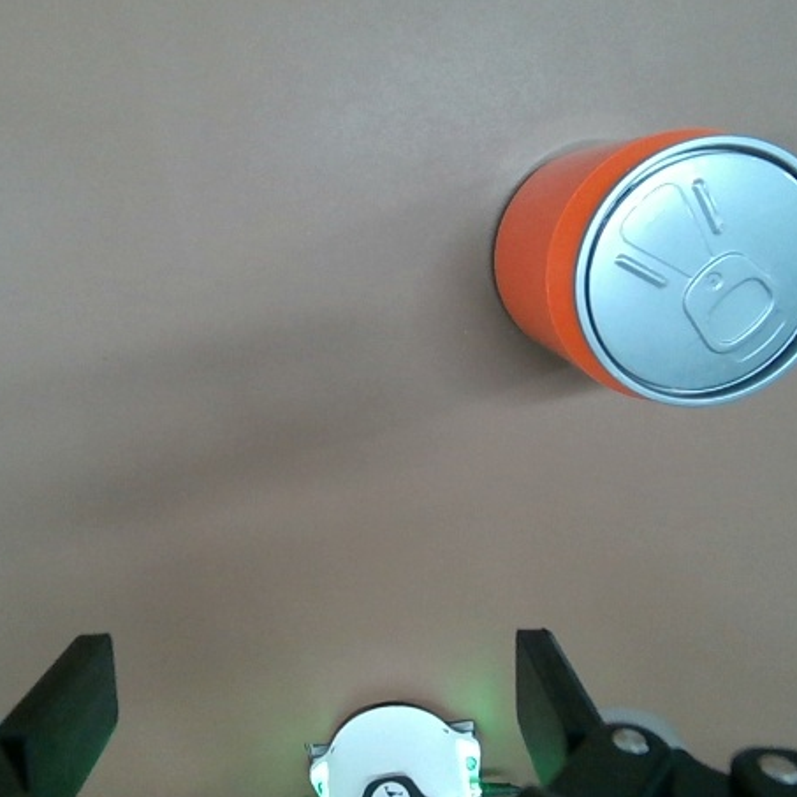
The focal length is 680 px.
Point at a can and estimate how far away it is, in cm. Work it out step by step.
Position in the image: (667, 259)
Edges: (668, 132), (668, 402)
Apparent span = 402 - 132 = 270 px
Actual span ≈ 16.5 cm
Distance from the camera = focal length * actual span / apparent span = 680 * 16.5 / 270 = 41.6 cm
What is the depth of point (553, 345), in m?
0.516
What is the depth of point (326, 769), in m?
0.729
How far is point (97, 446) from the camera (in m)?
0.651
